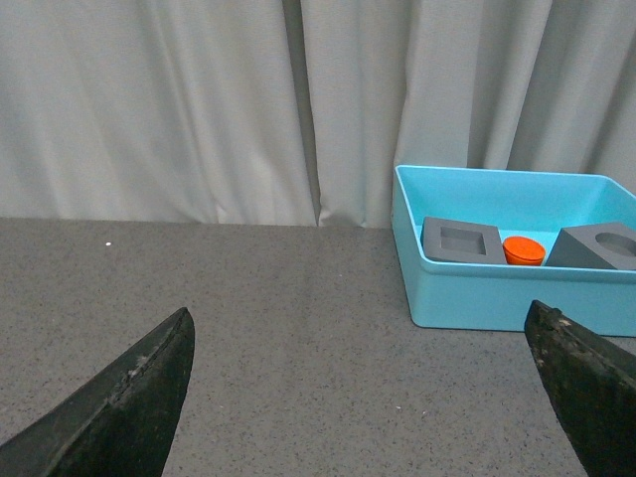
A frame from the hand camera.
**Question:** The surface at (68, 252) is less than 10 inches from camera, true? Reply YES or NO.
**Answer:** NO

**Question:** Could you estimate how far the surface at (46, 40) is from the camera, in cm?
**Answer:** 49.3 centimetres

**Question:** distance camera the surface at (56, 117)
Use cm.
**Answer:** 54.5 centimetres

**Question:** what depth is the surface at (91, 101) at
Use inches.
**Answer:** 21.0 inches

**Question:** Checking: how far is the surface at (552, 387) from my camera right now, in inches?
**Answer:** 3.5 inches

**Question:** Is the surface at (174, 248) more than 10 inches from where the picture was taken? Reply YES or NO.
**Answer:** YES

